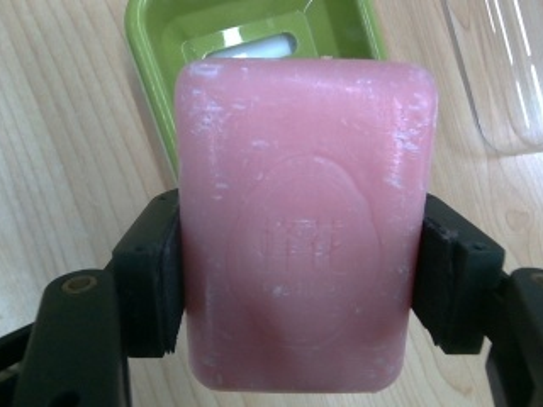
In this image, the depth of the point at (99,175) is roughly 6.3 inches.
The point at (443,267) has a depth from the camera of 2.7 inches.
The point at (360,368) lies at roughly 3.0 inches from the camera.
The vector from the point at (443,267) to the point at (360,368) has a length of 1.1 inches.
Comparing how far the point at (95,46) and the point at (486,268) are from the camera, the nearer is the point at (486,268).
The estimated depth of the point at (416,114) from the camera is 2.4 inches.
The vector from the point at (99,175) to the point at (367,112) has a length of 5.3 inches.
